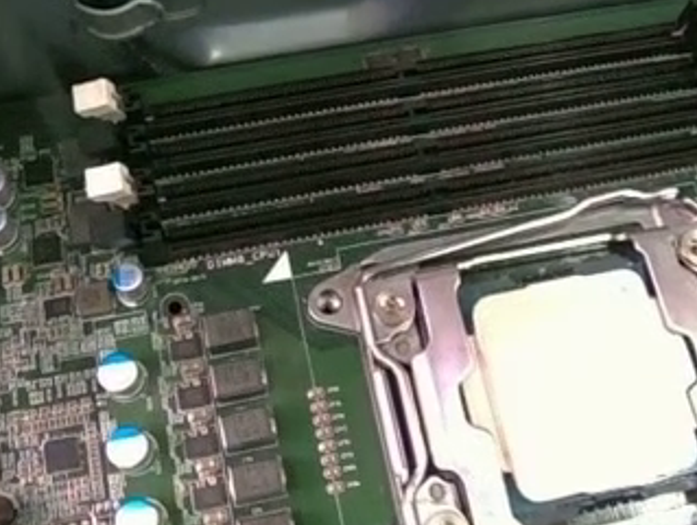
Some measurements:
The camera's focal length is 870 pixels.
The real-world distance between the cpu cover seen at column 405, row 372 and the surface at column 164, row 471 is approximately 52 mm.
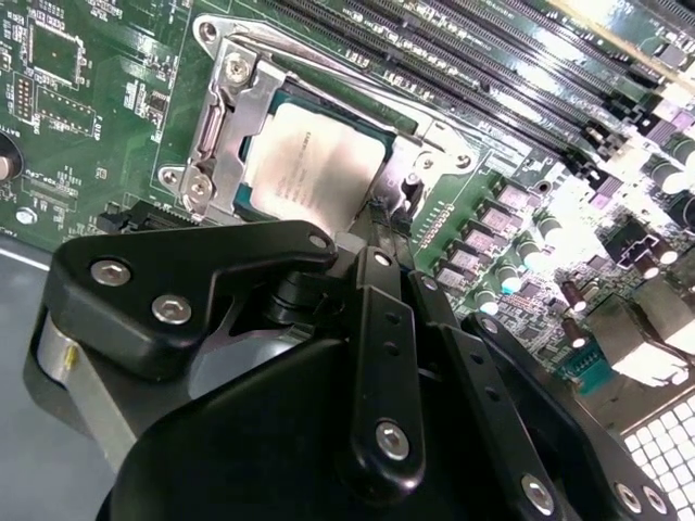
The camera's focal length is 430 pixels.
The real-world distance between the cpu seen at column 310, row 163 and the surface at column 65, row 384 is approximately 99 mm.
